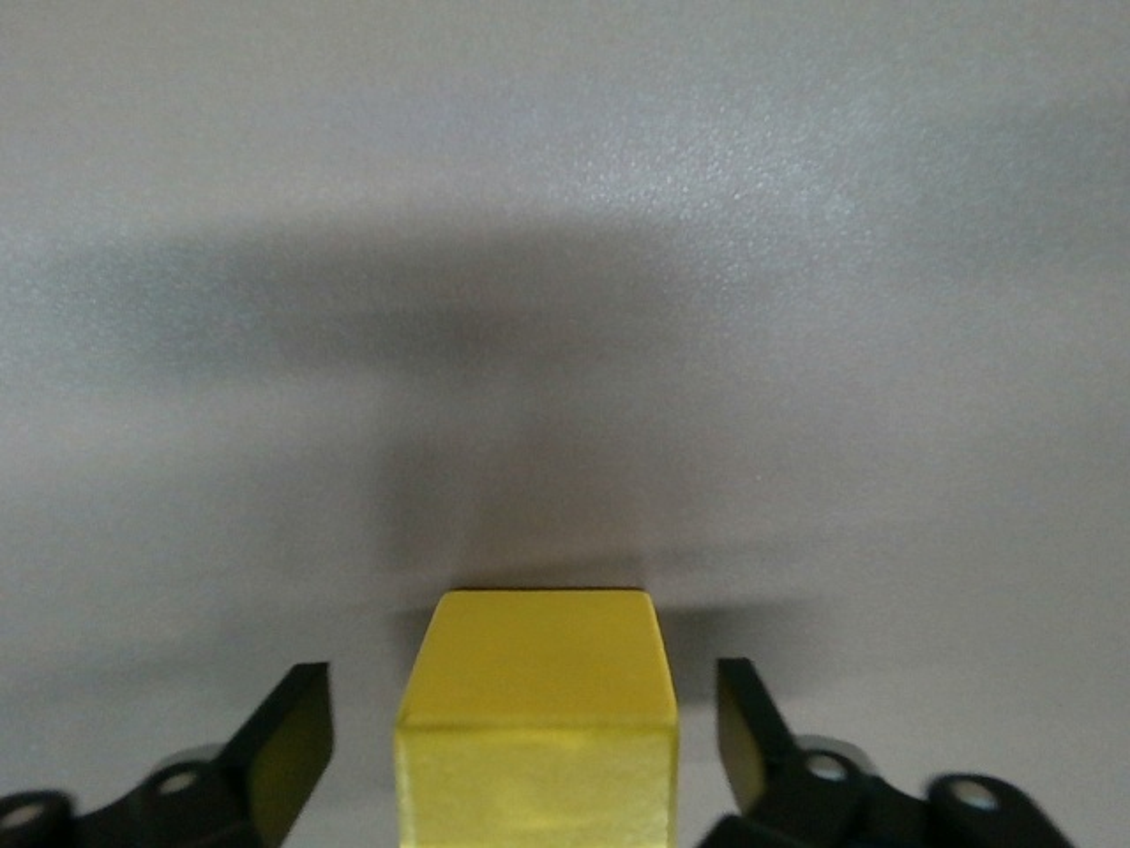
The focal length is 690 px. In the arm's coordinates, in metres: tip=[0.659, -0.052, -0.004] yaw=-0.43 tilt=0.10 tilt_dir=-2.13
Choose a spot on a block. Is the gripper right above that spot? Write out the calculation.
Block: pixel (535, 725)
Where the gripper would land: (524, 675)
Gap right in the image ~ 0.005 m
Gap up in the image ~ 0.019 m (measured in the arm's xy plane; from this camera angle, the point appears below the landing spot)
Image right, in the arm's axes = (cos(yaw), sin(yaw)) = (cos(-0.43), sin(-0.43)) = (0.909, -0.417)
Image up, in the arm's axes = (-sin(yaw), cos(yaw)) = (0.417, 0.909)
Move = gap right * image right + gap up * image up = 0.005 * (0.909, -0.417) + 0.019 * (0.417, 0.909) = (0.012, 0.015) m
Target = tip + move = (0.659, -0.052) + (0.012, 0.015) = (0.671, -0.037) m
Length of the move = sqrt(0.012**2 + 0.015**2) = 0.019 m
Lined up (within 0.02 m)? 0.019 < 0.02, so yes
